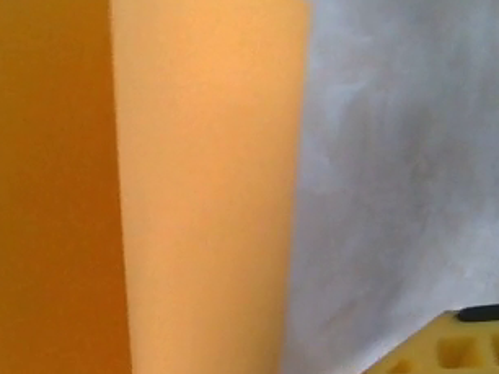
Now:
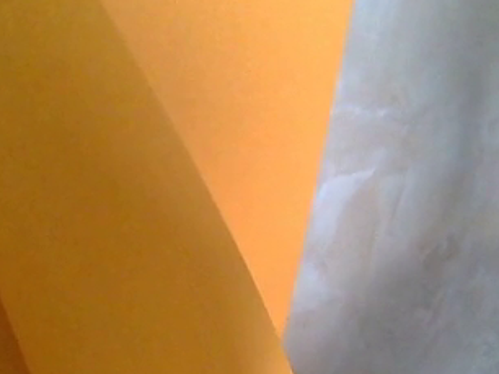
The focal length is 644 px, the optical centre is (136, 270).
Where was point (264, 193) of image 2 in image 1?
[291, 83]
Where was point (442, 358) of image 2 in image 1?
[434, 268]
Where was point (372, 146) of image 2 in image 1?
[360, 64]
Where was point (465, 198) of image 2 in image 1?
[436, 123]
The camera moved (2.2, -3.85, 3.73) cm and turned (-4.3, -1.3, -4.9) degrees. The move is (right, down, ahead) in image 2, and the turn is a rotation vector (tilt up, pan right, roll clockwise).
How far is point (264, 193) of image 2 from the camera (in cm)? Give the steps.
In image 1: (291, 83)
Lens distortion: small
Corrected for the turn = (291, 83) rotated by (4.3, 1.3, 4.9) degrees = (329, 43)
Parallax in y = 43 − 193 = -150 px
Pixels from centre = 43 − 270 = -227 px
Depth = (focal length × move down − pixels from centre × move ahead) ÷ parallax = (644 × (-3.85) − (-227) × 3.73) ÷ (-150) = (-2479.4 − (-846.71)) ÷ (-150) = -1632.69 ÷ (-150) = 10.9 cm
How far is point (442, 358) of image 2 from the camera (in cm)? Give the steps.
In image 1: (434, 268)
Lens distortion: small
Corrected for the turn = (434, 268) rotated by (4.3, 1.3, 4.9) degrees = (454, 246)
Parallax in y = 246 − 358 = -112 px
Pixels from centre = 246 − 270 = -24 px
Depth = (focal length × move down − pixels from centre × move ahead) ÷ parallax = (644 × (-3.85) − (-24) × 3.73) ÷ (-112) = (-2479.4 − (-89.52)) ÷ (-112) = -2389.88 ÷ (-112) = 21.3 cm
